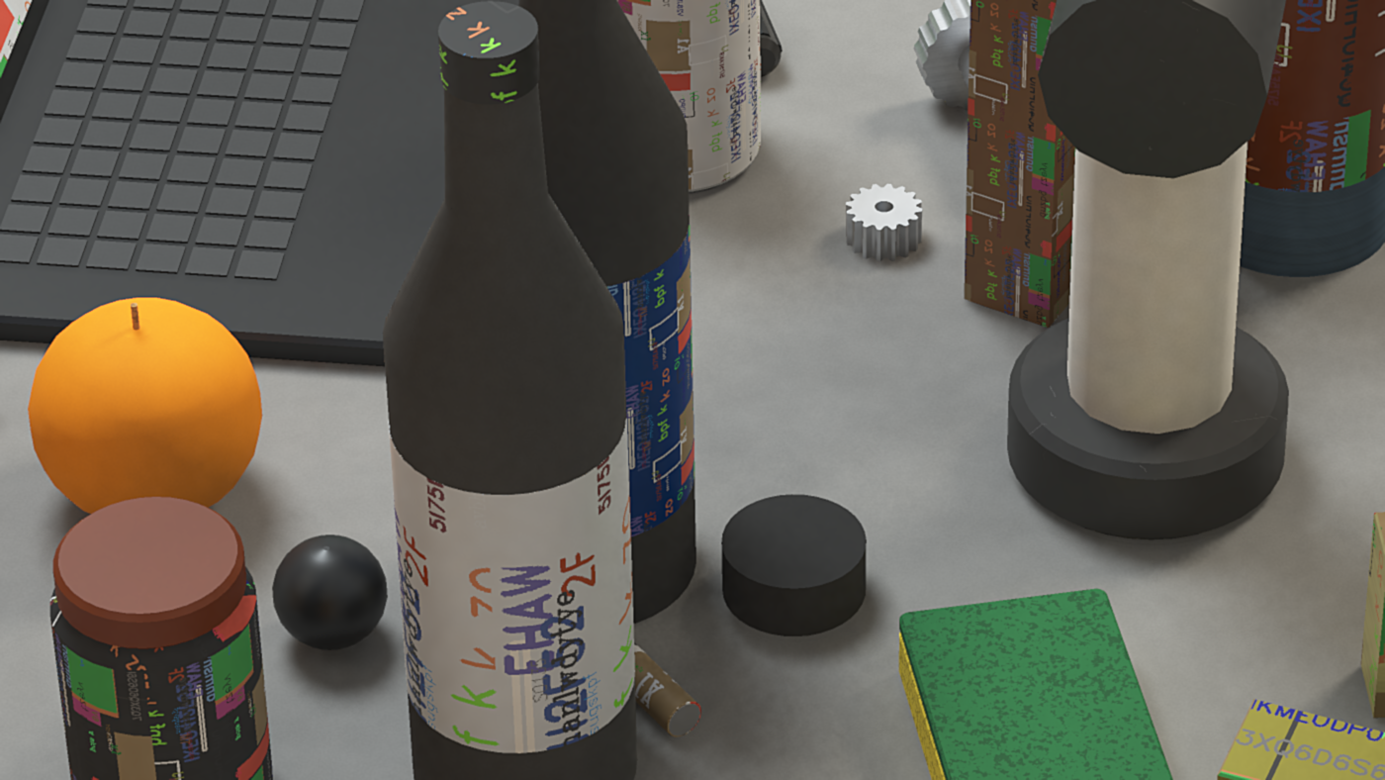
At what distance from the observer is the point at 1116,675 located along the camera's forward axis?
5.637 ft

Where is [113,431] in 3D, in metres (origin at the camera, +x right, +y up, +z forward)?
(-0.201, -0.014, 1.778)

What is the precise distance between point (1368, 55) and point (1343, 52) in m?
0.012

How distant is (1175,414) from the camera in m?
1.800

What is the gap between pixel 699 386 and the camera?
1885mm

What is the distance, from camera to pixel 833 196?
1.975 metres

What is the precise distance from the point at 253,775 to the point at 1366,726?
1.236ft

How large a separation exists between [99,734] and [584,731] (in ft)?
0.518

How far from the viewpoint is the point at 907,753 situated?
1.728m

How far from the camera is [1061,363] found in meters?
1.836

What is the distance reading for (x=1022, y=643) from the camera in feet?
5.680

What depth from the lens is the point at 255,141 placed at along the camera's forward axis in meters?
1.987

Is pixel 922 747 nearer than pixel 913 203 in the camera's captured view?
Yes

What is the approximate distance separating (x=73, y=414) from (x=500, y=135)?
11.68 inches

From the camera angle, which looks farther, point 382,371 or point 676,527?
point 382,371

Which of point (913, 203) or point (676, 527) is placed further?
point (913, 203)

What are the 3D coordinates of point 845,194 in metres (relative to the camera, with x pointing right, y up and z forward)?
(0.059, 0.075, 1.975)
